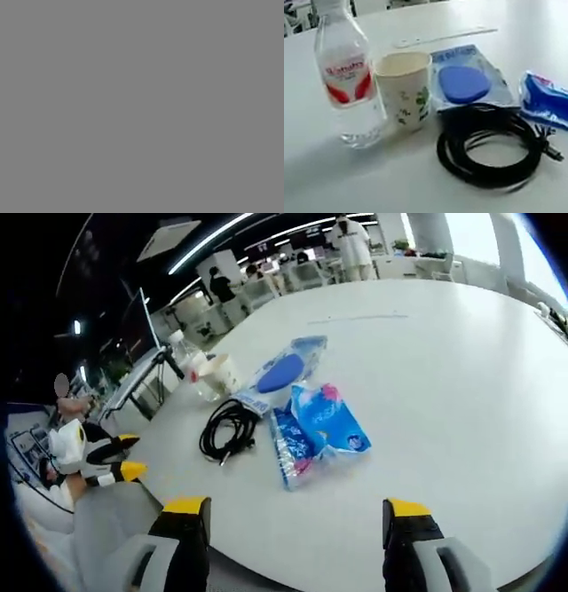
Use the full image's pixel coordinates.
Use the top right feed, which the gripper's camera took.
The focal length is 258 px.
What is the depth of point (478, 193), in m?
0.23
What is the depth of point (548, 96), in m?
0.31
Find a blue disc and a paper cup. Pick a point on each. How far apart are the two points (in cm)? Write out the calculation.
Blue disc: at (462, 80), depth ≈ 38.7 cm
Paper cup: at (404, 95), depth ≈ 27.5 cm
Gap across the image ≈ 9.5 cm
Depth gap = 38.7 - 27.5 = 11.2 cm
Straight-line distance = √(gap across the image² + depth gap²) = √(9.5² + 11.2²) = 14.7 cm
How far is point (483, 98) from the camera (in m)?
0.35
